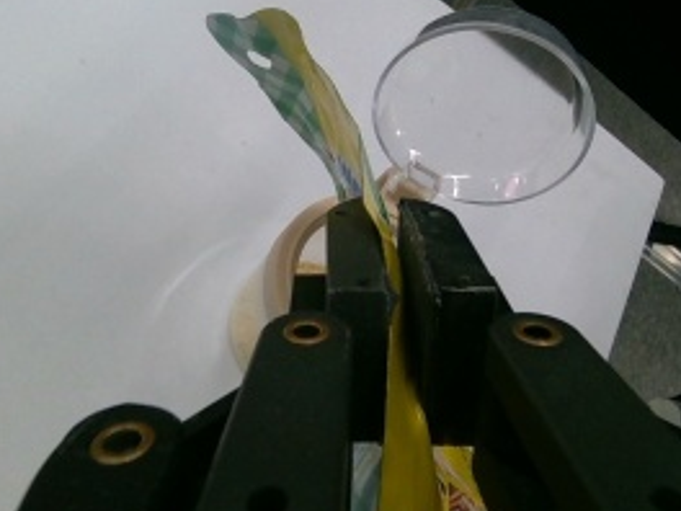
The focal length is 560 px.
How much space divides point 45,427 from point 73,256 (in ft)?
0.268

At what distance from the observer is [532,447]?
62mm

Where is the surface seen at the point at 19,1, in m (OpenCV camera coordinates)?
(-0.185, -0.146, 0.312)

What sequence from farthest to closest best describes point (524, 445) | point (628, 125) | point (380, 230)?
point (628, 125)
point (380, 230)
point (524, 445)

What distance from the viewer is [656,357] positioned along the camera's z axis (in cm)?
130.9

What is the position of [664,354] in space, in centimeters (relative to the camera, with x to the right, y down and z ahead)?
(75.4, 23.1, 132.1)

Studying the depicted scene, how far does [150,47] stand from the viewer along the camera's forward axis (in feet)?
1.092

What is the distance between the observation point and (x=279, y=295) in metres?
0.215

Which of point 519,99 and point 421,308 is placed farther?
point 519,99

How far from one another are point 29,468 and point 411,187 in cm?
20.7

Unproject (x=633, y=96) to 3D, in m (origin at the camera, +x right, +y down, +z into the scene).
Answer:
(0.631, -0.343, 1.203)

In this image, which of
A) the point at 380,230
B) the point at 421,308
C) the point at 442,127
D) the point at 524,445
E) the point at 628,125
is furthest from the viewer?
the point at 628,125

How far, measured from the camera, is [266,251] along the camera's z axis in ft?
1.042

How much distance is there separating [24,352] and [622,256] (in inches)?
15.26

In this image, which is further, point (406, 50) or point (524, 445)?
point (406, 50)

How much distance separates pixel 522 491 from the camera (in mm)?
70

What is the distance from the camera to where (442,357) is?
83 mm

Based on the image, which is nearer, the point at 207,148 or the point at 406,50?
the point at 406,50

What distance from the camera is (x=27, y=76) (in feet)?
0.984

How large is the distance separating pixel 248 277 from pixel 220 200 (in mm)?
48

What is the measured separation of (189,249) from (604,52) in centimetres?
111.6

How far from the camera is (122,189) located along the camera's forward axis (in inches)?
11.78

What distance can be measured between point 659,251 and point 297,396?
1546mm
